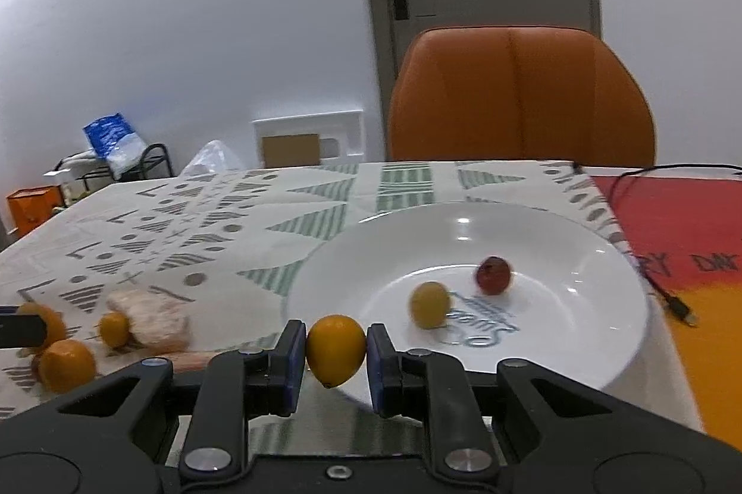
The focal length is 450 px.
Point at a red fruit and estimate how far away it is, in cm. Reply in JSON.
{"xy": [493, 277], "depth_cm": 26.4}
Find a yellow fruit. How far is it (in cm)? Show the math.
Position in the image: (431, 304)
Edges: (429, 282), (429, 329)
Apparent span = 329 - 282 = 47 px
Real span ~ 2.7 cm
Distance from the camera = focal length * real span / apparent span = 450 * 2.7 / 47 = 25.9 cm
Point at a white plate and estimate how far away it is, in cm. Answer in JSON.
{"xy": [572, 311], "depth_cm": 23.6}
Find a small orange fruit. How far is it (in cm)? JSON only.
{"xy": [66, 365], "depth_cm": 22.1}
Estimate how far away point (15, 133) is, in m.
2.081
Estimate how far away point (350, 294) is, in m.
0.277
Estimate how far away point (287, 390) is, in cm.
9.2
